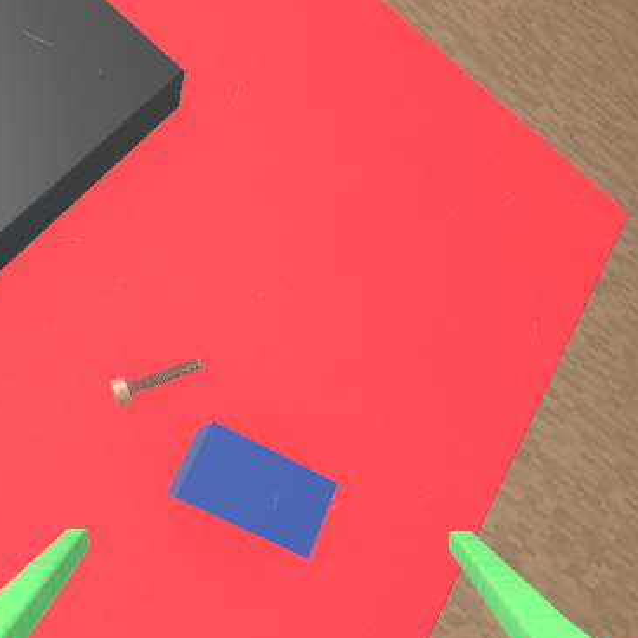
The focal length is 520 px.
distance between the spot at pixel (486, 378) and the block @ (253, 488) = 15.4 cm
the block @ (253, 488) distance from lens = 19.0 cm
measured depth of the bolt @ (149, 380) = 21.7 cm
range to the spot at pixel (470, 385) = 28.5 cm
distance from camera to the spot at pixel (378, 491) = 25.0 cm
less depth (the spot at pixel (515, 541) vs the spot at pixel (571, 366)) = the spot at pixel (515, 541)
